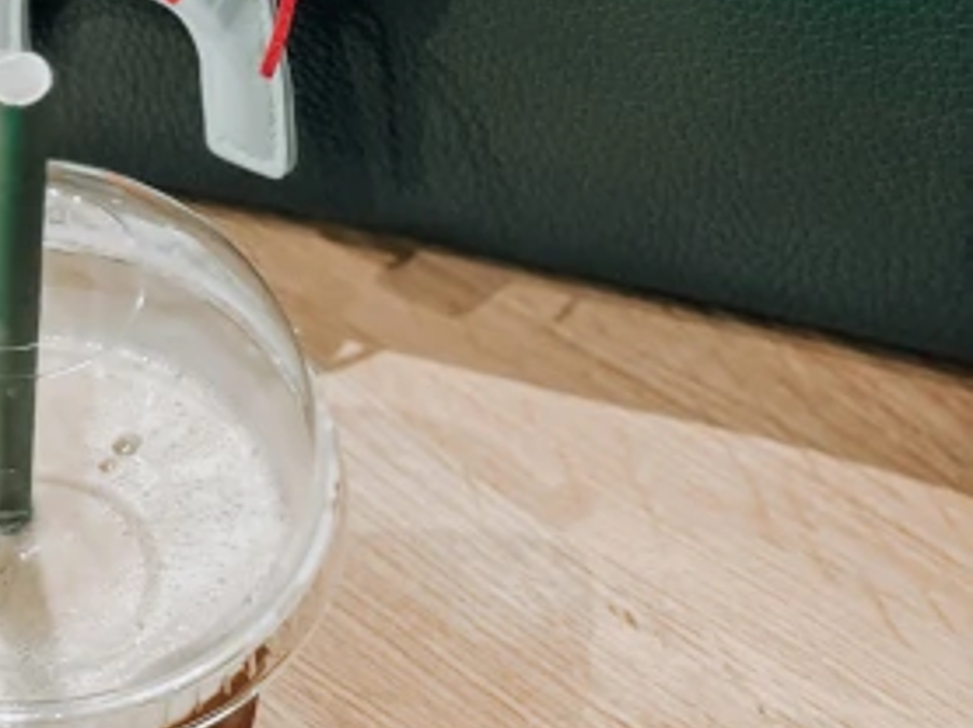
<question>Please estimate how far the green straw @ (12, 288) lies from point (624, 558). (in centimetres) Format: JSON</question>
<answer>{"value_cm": 16.7}</answer>
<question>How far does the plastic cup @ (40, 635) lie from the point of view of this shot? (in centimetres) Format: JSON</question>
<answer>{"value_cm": 62.5}</answer>
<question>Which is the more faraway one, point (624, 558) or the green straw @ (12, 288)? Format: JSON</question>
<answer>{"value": "point (624, 558)"}</answer>
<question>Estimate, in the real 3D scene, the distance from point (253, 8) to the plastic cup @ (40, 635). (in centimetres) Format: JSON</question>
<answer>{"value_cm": 17.0}</answer>
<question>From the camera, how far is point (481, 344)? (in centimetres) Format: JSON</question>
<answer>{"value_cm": 77.9}</answer>
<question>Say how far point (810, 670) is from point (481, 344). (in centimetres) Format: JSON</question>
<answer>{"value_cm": 9.6}</answer>
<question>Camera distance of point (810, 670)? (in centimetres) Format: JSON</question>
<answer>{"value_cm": 71.6}</answer>
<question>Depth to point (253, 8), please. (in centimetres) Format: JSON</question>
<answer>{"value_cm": 75.7}</answer>
